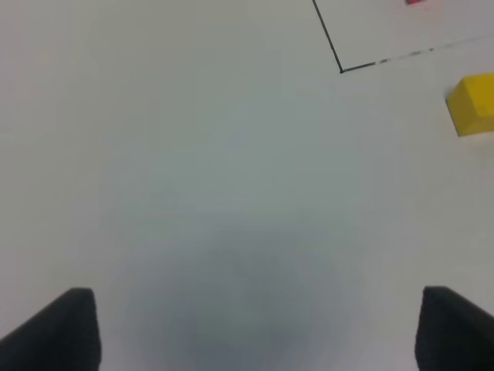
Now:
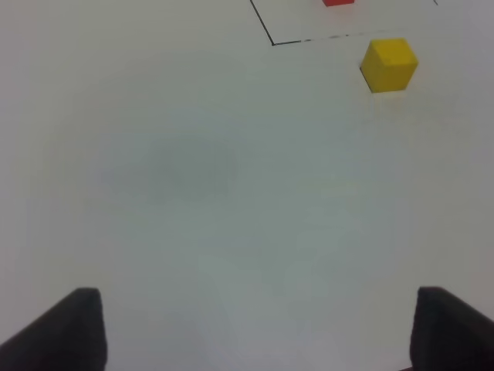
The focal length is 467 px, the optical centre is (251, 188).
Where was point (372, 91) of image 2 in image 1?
[459, 134]
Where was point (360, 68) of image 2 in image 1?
[447, 101]
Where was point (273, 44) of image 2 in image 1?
[341, 71]
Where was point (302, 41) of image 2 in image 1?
[378, 63]
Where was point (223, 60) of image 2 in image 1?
[285, 99]
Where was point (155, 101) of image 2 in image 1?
[212, 164]
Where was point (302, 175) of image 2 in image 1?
[375, 261]
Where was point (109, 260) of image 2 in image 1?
out of view
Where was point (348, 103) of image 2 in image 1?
[430, 154]
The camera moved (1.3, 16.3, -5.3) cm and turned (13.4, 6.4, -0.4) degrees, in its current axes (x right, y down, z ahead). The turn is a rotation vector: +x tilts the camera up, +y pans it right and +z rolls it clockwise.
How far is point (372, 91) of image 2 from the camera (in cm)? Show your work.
Same point in image 1: (459, 134)
Lens distortion: small
With the camera's turn undone = (459, 134) rotated by (-13.4, -6.4, 0.4) degrees = (399, 245)
Disparity in y = 245 - 91 = 154 px
Pixels from centre = 245 - 188 = 57 px
Depth = (focal length · move down - pixels from centre · move ahead) / disparity = (467 · 16.3 - 57 · (-5.3)) / 154 = (7612.1 - (-302.1)) / 154 = 7914.2 / 154 = 51.4 cm
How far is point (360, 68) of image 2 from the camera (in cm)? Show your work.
Same point in image 1: (447, 101)
Lens distortion: small
With the camera's turn undone = (447, 101) rotated by (-13.4, -6.4, 0.4) degrees = (386, 214)
Disparity in y = 214 - 68 = 146 px
Pixels from centre = 214 - 188 = 26 px
Depth = (focal length · move down - pixels from centre · move ahead) / disparity = (467 · 16.3 - 26 · (-5.3)) / 146 = (7612.1 - (-137.8)) / 146 = 7749.9 / 146 = 53.1 cm
